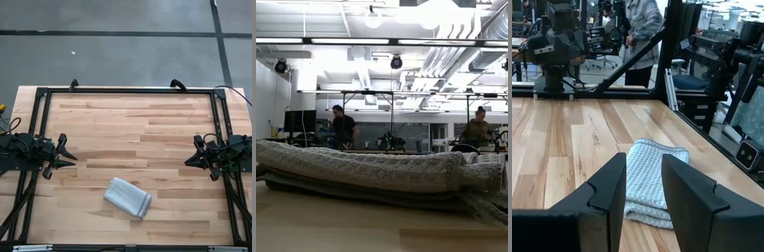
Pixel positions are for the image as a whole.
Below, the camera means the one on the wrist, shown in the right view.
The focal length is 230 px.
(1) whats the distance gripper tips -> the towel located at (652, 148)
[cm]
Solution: It measures 31.8 cm.
